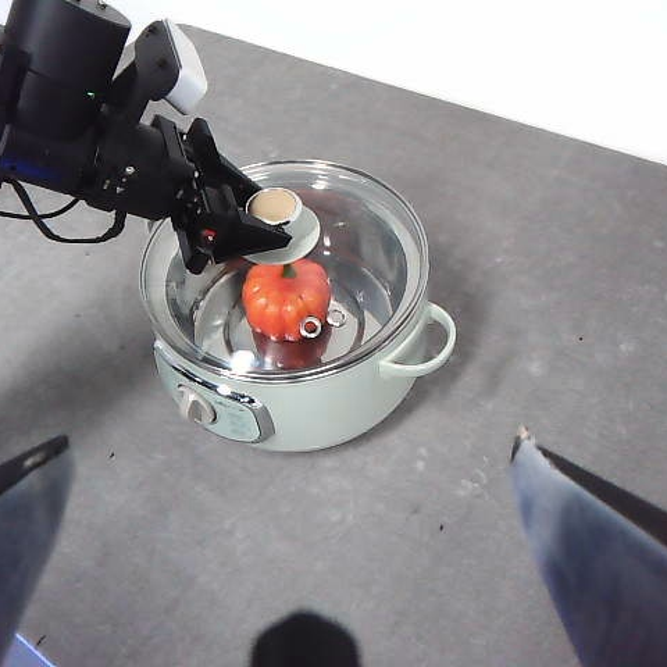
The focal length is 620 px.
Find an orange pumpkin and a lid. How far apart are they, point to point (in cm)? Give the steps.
Orange pumpkin: pixel (281, 295), depth: about 53.4 cm
Lid: pixel (371, 250), depth: about 58.7 cm
Difference in the image plane: about 9.5 cm
Depth difference = 58.7 - 53.4 = 5.3 cm
Total distance = sqrt(difference in the image plane^2 + depth difference^2) = sqrt(9.5^2 + 5.3^2) = 10.9 cm
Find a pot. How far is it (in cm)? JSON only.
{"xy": [270, 395], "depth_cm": 46.7}
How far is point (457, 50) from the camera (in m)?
0.788
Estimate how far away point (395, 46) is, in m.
0.834
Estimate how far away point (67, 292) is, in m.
0.700
